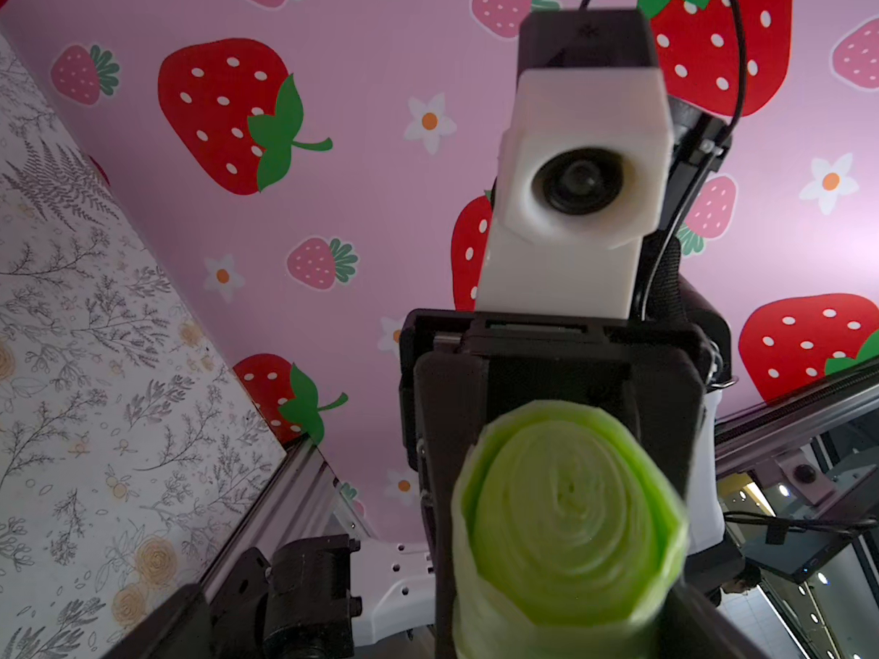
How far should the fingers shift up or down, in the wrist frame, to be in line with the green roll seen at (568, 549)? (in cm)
2.0 centimetres up
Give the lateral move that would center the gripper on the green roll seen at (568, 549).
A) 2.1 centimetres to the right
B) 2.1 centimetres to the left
A
